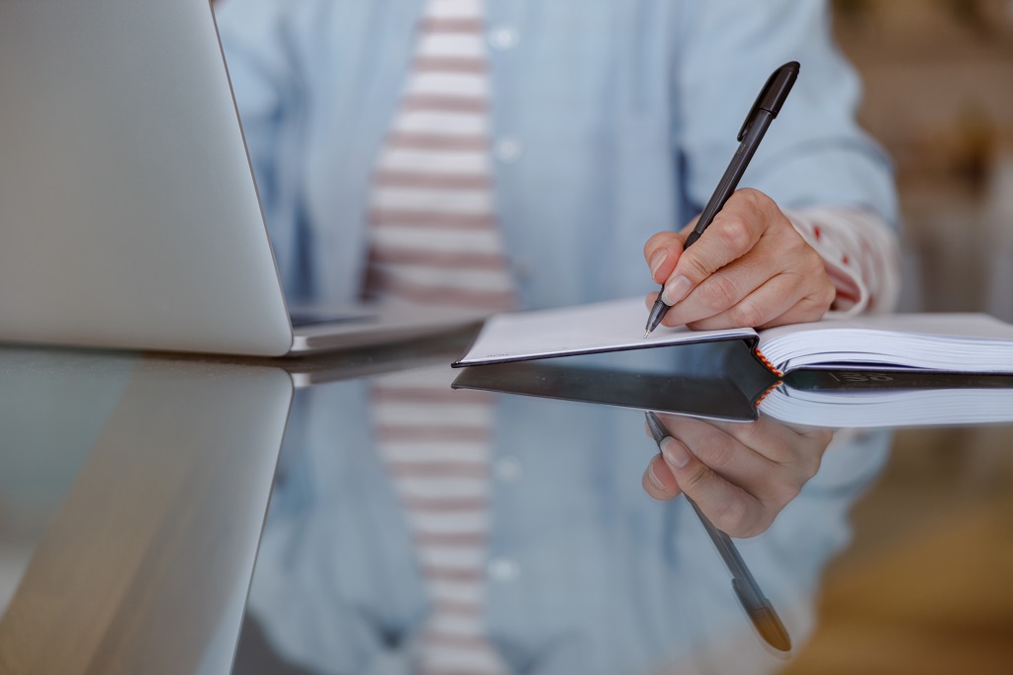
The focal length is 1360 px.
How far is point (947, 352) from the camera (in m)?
0.59
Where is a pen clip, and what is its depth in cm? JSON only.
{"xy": [772, 94], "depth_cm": 59.5}
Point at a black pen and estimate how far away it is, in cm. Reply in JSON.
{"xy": [739, 162], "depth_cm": 59.7}
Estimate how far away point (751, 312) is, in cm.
61.2
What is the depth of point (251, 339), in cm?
61.7
